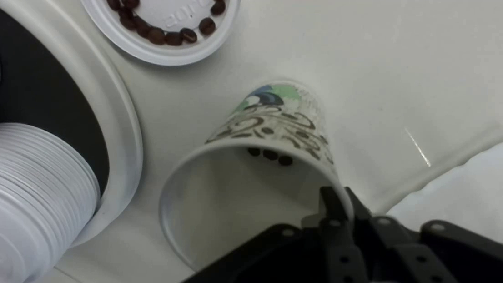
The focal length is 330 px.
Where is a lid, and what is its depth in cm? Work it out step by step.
Pixel: (170, 56)
Endpoints: (103, 33), (228, 33)
Apparent span = 228 - 103 = 125 px
Actual span ~ 7.2 cm
Depth = focal length * actual span / apparent span = 330 * 7.2 / 125 = 19.0 cm
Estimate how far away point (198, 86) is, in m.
0.23
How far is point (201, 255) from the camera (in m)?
0.18
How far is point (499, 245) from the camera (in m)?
0.11
